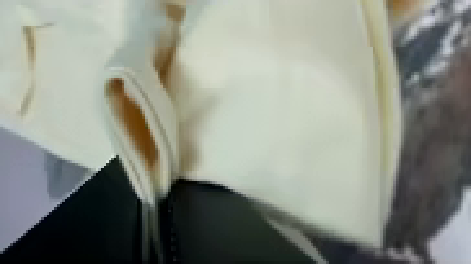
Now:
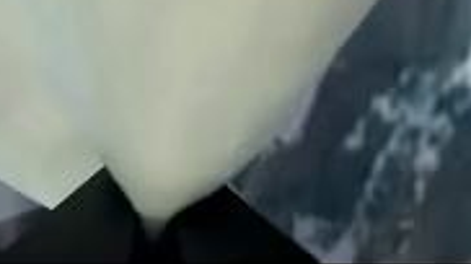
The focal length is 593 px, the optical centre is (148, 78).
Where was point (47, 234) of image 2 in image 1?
on the gripper
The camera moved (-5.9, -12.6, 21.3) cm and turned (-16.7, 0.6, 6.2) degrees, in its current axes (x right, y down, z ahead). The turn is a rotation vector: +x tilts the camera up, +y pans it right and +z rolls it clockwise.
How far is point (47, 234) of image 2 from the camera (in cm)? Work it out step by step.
Same point in image 1: it moves with the camera, so can't triangulate
Depth ≈ 13.7 cm
